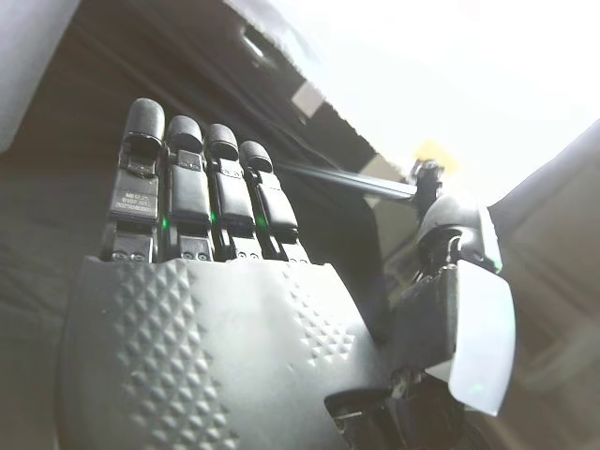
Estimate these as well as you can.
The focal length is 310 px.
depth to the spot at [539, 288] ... 69.8 inches
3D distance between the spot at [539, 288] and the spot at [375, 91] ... 70.2 inches
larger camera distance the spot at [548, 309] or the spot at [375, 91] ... the spot at [548, 309]
